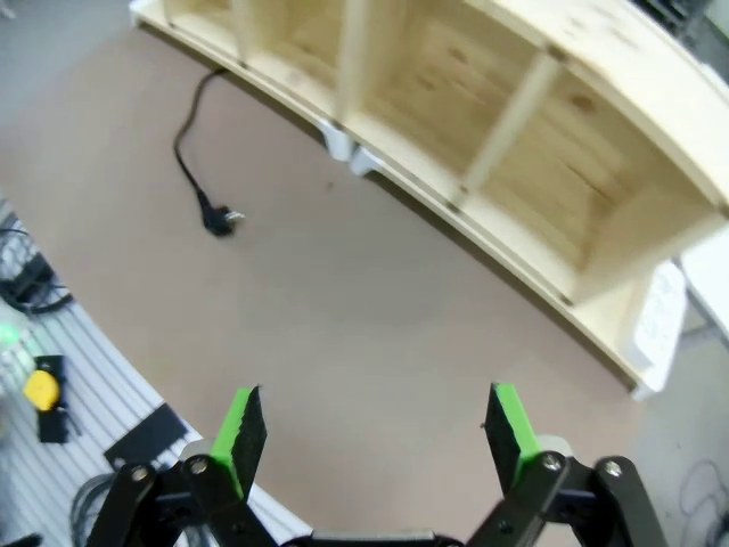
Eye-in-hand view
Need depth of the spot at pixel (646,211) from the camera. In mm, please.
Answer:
Looks like 408 millimeters.
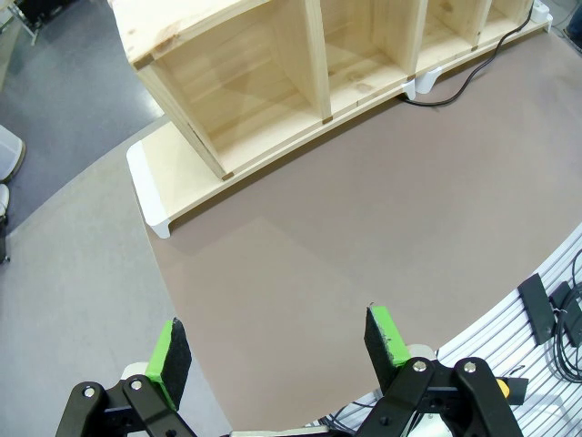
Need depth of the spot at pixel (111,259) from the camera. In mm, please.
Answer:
Looks like 1320 millimeters.
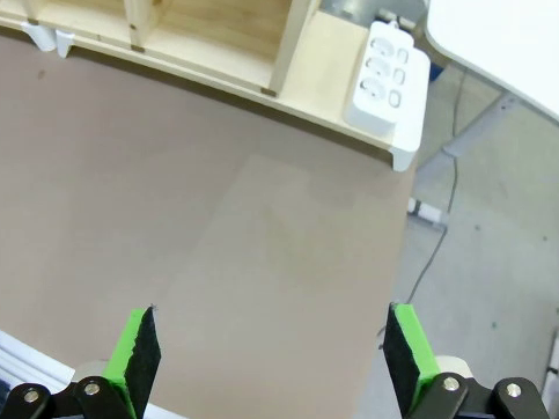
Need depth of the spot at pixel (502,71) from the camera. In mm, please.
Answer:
Looks like 748 millimeters.
